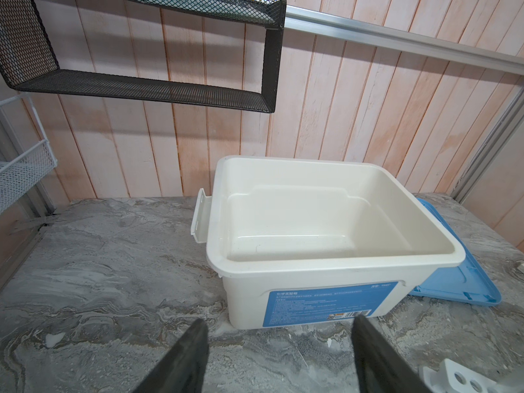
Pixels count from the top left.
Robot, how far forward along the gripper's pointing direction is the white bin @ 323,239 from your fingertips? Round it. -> The white bin @ 323,239: 0.35 meters.
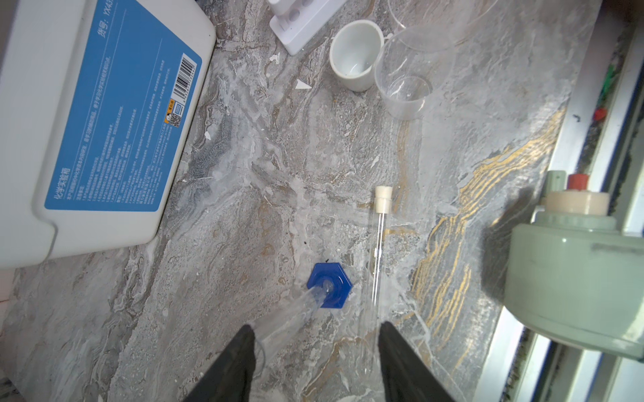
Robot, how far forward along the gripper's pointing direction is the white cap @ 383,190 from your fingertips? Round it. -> The white cap @ 383,190: 0.12 meters.
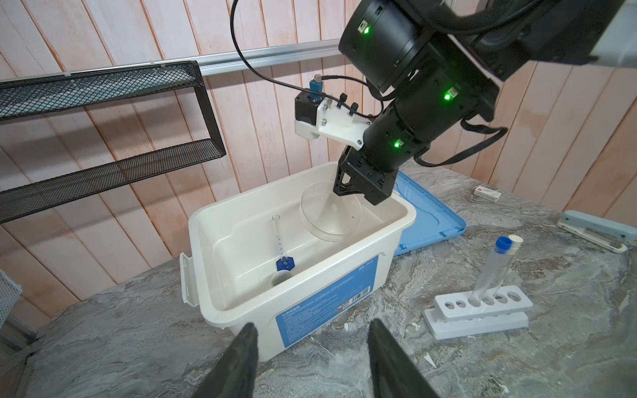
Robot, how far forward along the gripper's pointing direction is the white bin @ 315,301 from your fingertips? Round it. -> The white bin @ 315,301: 0.17 meters.
